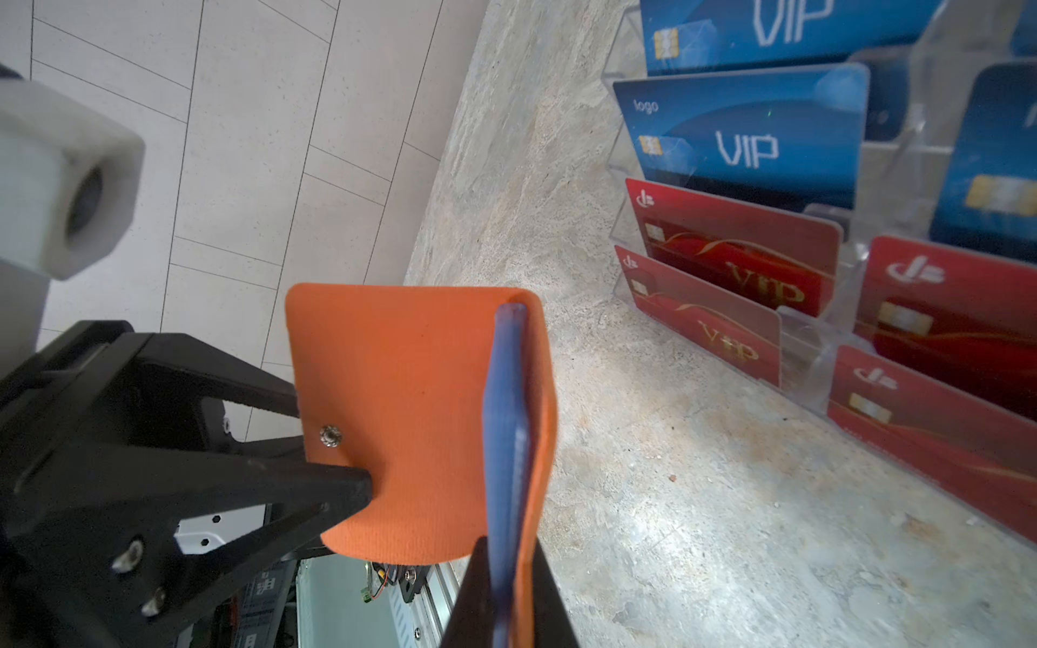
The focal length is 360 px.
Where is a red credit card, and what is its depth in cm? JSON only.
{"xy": [758, 250], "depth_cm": 13.0}
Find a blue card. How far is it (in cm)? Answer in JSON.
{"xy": [754, 136], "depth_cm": 11.5}
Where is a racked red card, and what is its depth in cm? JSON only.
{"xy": [913, 314], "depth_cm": 10.0}
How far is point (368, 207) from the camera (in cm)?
59.1
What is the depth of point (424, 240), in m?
0.552
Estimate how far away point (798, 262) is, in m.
0.120
